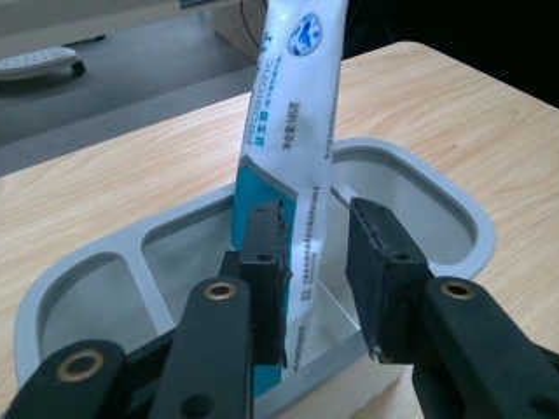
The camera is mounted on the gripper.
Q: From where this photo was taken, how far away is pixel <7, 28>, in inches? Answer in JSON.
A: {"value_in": 40.1}
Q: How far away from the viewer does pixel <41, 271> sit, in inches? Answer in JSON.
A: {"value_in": 9.9}
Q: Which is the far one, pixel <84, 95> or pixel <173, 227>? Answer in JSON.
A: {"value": "pixel <84, 95>"}
